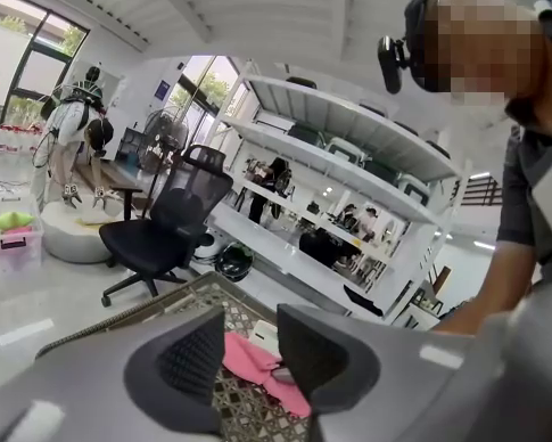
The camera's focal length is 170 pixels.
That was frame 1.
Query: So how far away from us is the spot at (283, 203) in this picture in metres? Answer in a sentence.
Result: The distance from the camera to the spot at (283, 203) is 1.20 metres.
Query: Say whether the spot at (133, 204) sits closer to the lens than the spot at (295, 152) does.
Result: No.
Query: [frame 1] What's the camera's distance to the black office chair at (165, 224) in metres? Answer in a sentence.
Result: The black office chair at (165, 224) lies at roughly 1.07 metres from the camera.
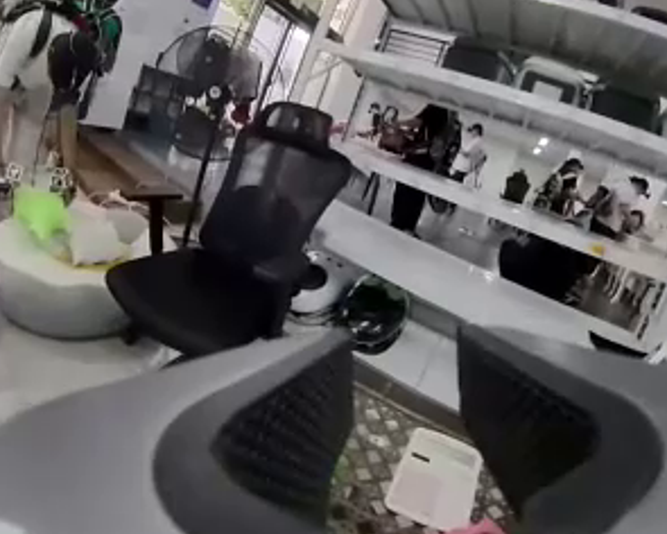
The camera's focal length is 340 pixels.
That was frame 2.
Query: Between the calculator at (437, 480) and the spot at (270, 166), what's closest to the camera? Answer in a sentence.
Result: Out of the calculator at (437, 480) and the spot at (270, 166), closest to the camera is the calculator at (437, 480).
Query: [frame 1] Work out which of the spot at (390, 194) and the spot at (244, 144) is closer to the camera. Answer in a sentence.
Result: Of the spot at (390, 194) and the spot at (244, 144), the camera is closer to the spot at (390, 194).
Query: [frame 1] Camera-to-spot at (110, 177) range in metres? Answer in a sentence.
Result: Looking through the camera, the spot at (110, 177) is about 1.96 metres away.
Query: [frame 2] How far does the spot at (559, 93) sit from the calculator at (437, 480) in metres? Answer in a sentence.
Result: Going straight from the calculator at (437, 480) to the spot at (559, 93) covers 1.37 metres.
